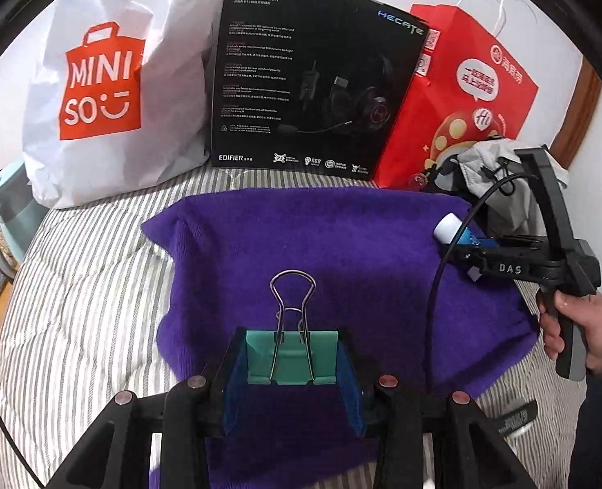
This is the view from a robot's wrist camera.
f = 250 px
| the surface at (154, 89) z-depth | 5.9 in |
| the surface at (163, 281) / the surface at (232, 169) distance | 6.6 in |
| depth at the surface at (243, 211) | 8.1 in |
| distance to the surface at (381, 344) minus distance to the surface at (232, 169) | -4.6 in |
